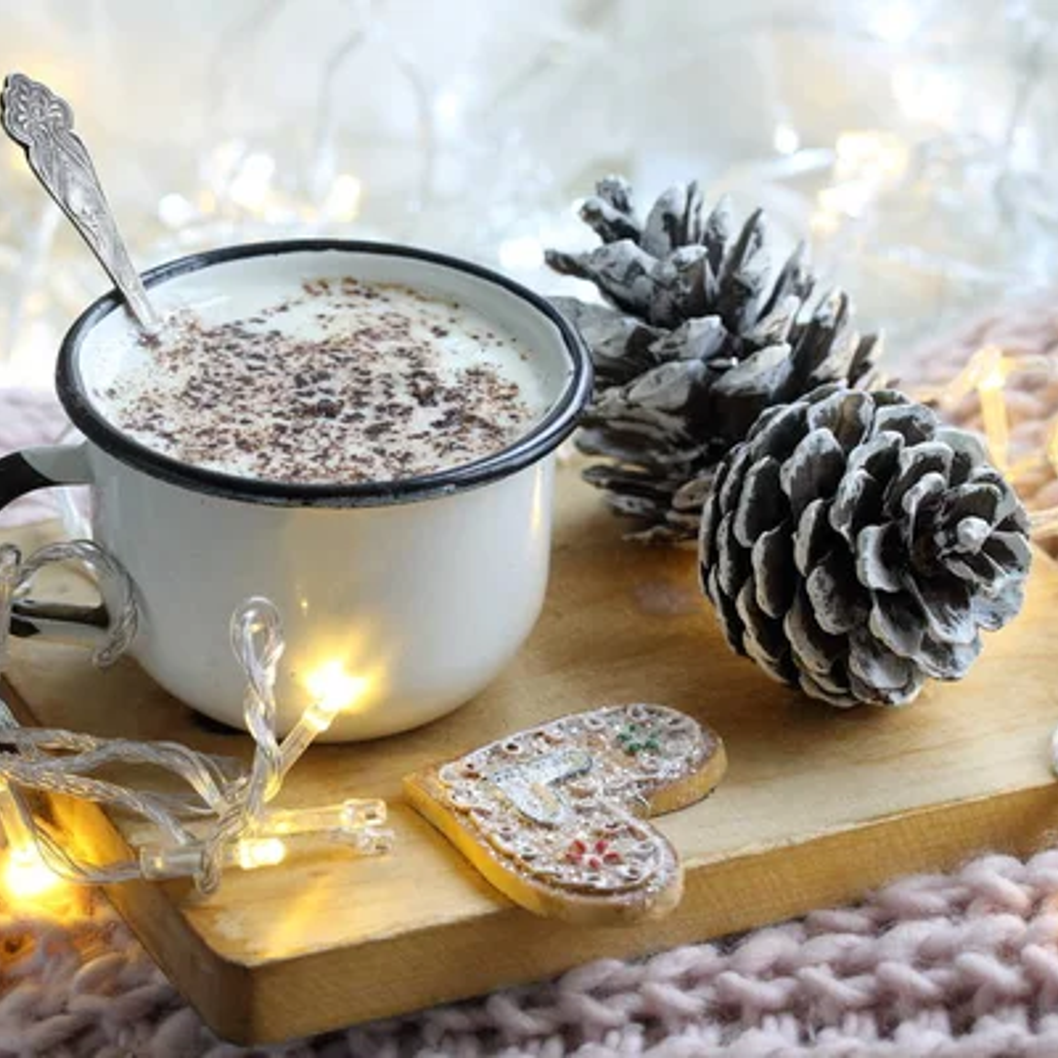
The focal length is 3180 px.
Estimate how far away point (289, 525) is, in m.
0.514
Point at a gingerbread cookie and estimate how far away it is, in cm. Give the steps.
Position in the image: (577, 810)
Edge pixels: (440, 829), (718, 781)
Size in pixels = sqrt((718 - 440)^2 + (829 - 781)^2) = 282 px
Real size ≈ 4.7 cm
Depth = focal length * real size / size in pixels = 3180 * 4.7 / 282 = 53.0 cm
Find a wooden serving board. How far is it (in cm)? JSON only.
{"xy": [588, 657], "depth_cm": 57.6}
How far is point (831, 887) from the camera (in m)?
0.541
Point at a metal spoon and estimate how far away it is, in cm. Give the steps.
Position in the image: (72, 181)
Edge pixels: (11, 75), (157, 331)
Size in pixels = sqrt((157 - 11)^2 + (331 - 75)^2) = 295 px
Real size ≈ 5.1 cm
Depth = focal length * real size / size in pixels = 3180 * 5.1 / 295 = 55.0 cm
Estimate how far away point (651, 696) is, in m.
0.566
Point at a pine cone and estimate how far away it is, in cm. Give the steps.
Position in the image: (691, 347)
Edge pixels: (659, 538), (723, 199)
Size in pixels = sqrt((723 - 659)^2 + (538 - 199)^2) = 345 px
Real size ≈ 6.4 cm
Depth = focal length * real size / size in pixels = 3180 * 6.4 / 345 = 59.0 cm
